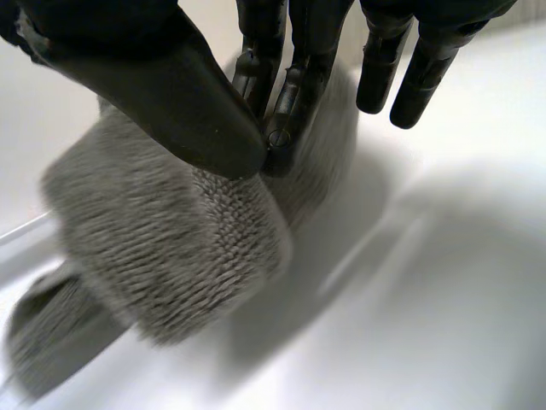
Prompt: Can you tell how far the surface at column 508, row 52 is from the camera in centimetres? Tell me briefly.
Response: Somewhere near 45.1 centimeters.

